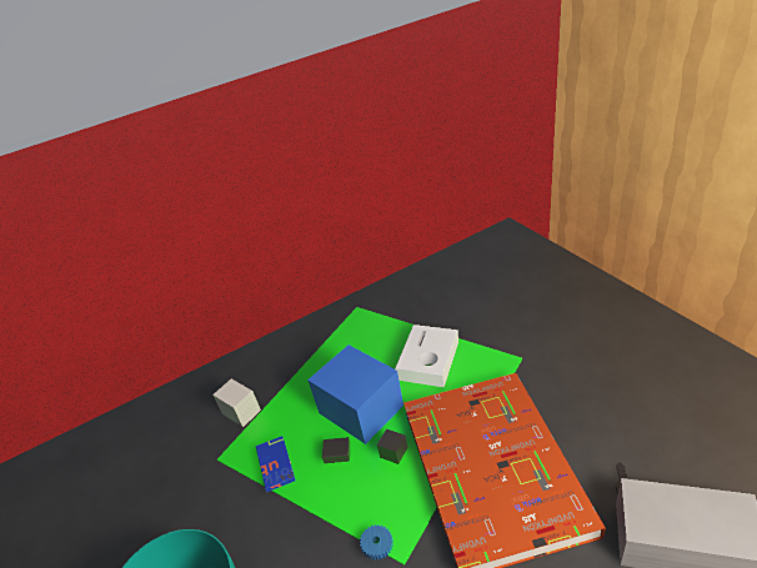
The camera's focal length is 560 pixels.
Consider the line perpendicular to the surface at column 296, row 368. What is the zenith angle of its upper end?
roughly 5°
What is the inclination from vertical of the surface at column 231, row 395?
roughly 90°
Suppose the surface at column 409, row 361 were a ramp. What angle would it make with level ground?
roughly 0°
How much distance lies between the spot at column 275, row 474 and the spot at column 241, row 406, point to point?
roughly 99 mm
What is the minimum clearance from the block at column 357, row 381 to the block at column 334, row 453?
roughly 9 mm
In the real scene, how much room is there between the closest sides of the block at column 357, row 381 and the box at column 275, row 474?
roughly 51 mm
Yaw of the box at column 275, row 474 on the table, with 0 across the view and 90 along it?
roughly 70°
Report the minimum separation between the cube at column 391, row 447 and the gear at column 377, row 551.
roughly 74 mm
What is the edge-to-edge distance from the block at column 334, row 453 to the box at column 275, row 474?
roughly 34 mm
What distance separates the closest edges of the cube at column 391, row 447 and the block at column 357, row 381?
roughly 19 mm
